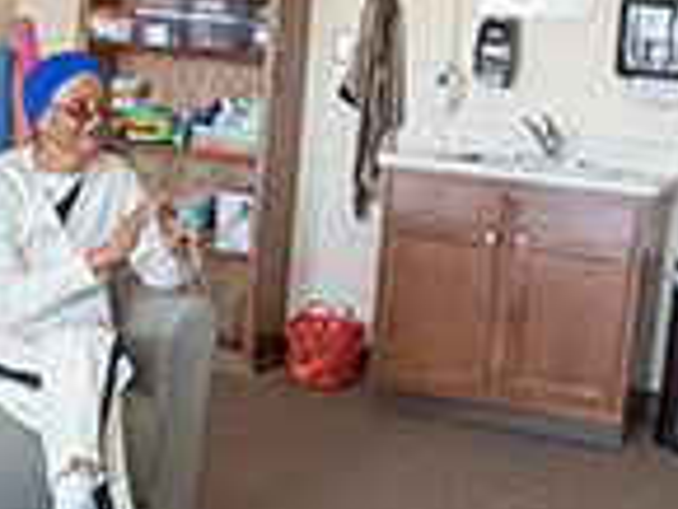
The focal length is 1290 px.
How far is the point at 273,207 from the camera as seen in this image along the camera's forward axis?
4.90 meters

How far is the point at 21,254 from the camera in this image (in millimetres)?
2925

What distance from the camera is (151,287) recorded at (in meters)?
3.06

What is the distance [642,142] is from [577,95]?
0.29 m

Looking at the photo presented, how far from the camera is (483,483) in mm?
3704

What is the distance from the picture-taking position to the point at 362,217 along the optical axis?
4.95 meters

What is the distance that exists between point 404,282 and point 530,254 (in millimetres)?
447

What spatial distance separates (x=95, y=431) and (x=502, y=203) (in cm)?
182

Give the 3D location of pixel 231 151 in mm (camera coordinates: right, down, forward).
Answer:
(-353, -376, 4955)

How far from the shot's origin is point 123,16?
501 cm

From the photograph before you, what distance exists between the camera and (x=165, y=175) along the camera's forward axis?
523 centimetres

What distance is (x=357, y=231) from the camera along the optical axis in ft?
16.4

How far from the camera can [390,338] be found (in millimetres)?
4363

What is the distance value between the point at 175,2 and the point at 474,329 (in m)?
1.73

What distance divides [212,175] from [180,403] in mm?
2282

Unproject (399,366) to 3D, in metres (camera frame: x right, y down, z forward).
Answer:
(0.22, 0.37, 4.36)

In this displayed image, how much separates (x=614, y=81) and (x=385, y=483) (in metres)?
1.68

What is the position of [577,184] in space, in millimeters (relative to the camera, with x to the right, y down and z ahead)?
(751, -221, 4022)
